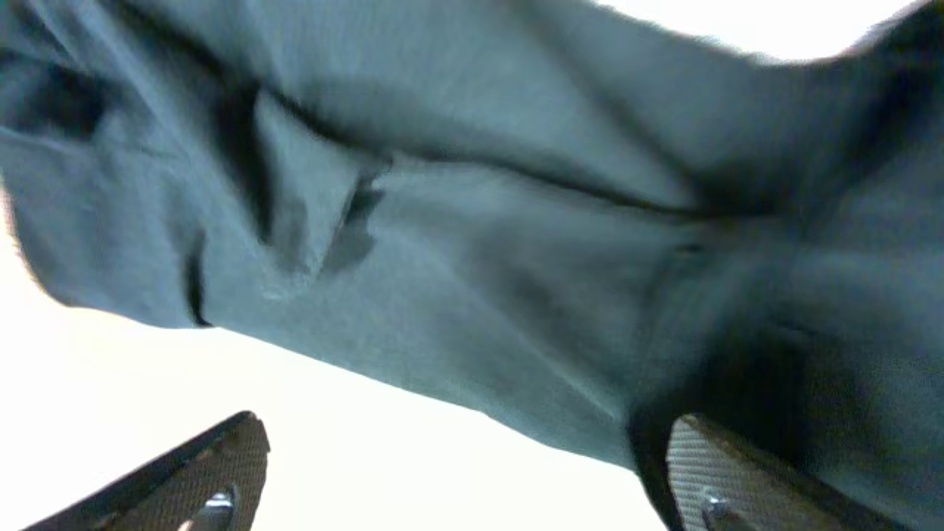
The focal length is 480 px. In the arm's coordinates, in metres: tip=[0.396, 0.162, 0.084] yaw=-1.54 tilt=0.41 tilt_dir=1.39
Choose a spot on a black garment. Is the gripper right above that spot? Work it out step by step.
Black garment: pixel (584, 223)
Going straight down, the gripper lands at: (563, 288)
Gap right in the picture ≈ 0.006 m
Gap up in the picture ≈ 0.026 m
Picture right, in the arm's axes = (cos(yaw), sin(yaw)) = (cos(-1.54), sin(-1.54)) = (0.031, -1.000)
Picture up, in the arm's axes = (-sin(yaw), cos(yaw)) = (1.000, 0.031)
Move = gap right · picture right + gap up · picture up = 0.006 · (0.031, -1.000) + 0.026 · (1.000, 0.031) = (0.026, -0.005) m
New position = tip + move = (0.396, 0.162) + (0.026, -0.005) = (0.422, 0.157) m
Length of the move = √(0.026² + (-0.005)²) = 0.026 m
Lined up (within 0.02 m)? 0.026 ≥ 0.02, so no
